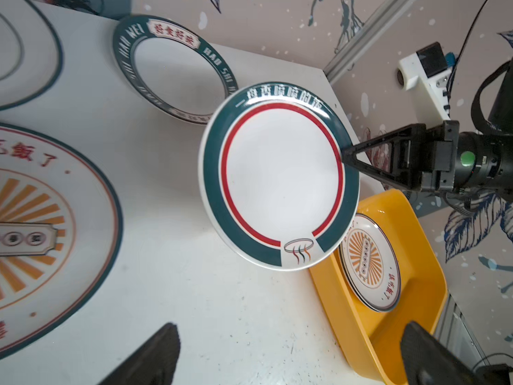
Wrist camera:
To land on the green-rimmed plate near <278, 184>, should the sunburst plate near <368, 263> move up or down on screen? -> Up.
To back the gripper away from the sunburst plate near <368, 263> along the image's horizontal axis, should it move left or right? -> Left.
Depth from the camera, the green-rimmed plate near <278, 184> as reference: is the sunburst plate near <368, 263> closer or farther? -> Farther.
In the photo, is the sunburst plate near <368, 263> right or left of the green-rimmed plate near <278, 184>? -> Right.
